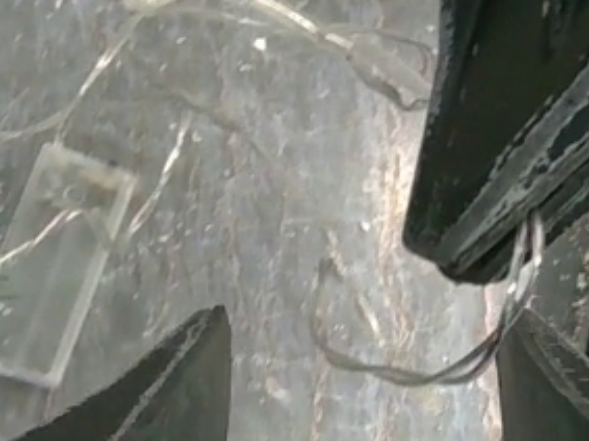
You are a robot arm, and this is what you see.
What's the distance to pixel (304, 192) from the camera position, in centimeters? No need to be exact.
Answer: Approximately 33 cm.
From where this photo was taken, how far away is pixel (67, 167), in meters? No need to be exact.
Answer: Approximately 0.31 m.
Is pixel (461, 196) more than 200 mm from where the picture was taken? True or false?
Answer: False.
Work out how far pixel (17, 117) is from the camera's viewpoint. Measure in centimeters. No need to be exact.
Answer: Approximately 33 cm.
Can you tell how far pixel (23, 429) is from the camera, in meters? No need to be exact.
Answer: Approximately 0.31 m.
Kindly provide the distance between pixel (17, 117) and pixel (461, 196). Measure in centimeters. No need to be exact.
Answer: Approximately 24 cm.
